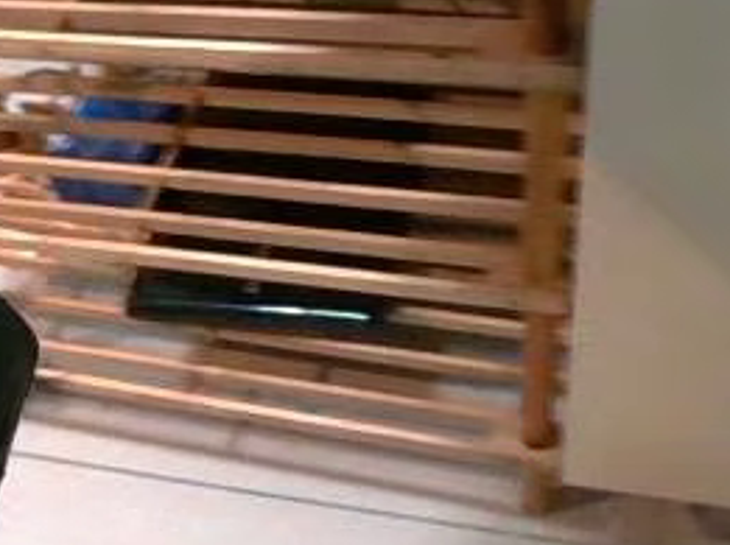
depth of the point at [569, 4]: 0.523 meters
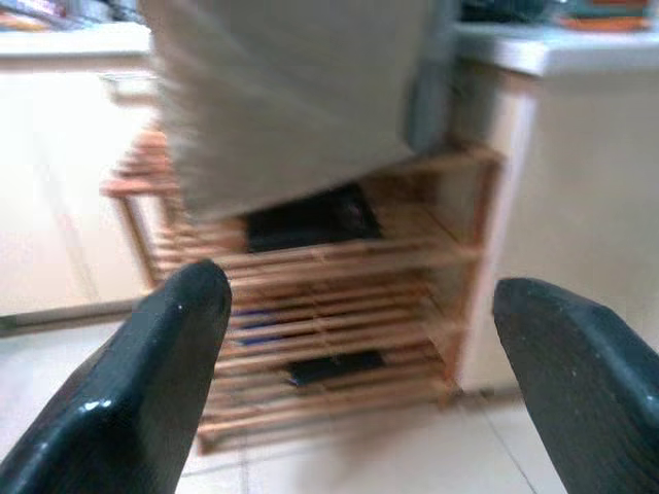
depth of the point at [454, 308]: 0.838 meters
